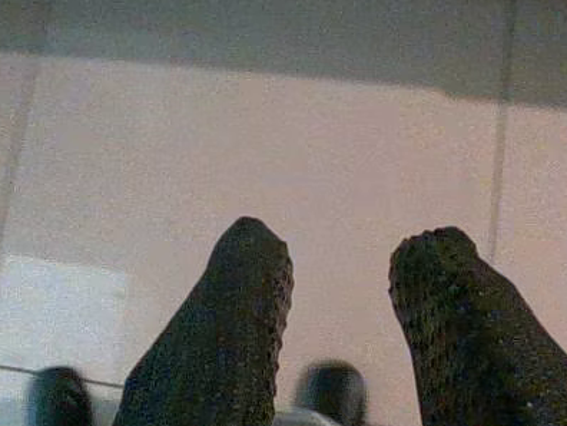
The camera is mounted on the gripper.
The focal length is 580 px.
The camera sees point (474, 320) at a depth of 2.9 inches.
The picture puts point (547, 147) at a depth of 24.7 inches.
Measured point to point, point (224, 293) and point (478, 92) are 24.5 inches apart.
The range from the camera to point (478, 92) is 25.1 inches.
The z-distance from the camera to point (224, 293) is 3.0 inches.
